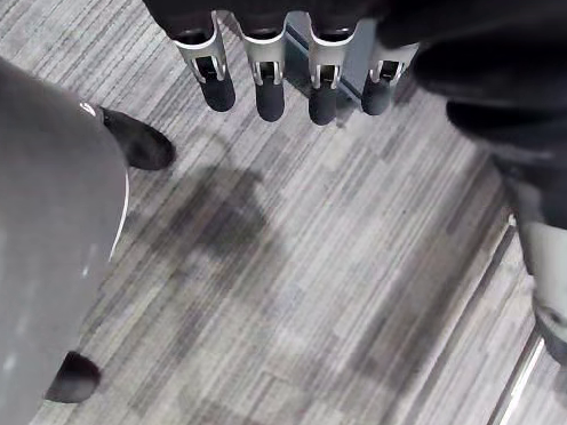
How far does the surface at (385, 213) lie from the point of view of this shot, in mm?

about 664 millimetres

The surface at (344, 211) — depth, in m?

about 0.64 metres

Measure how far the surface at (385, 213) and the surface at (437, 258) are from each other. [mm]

about 157 millimetres

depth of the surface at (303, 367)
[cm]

about 64 centimetres

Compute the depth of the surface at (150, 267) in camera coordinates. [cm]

about 56 centimetres

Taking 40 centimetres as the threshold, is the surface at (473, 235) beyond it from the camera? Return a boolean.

true

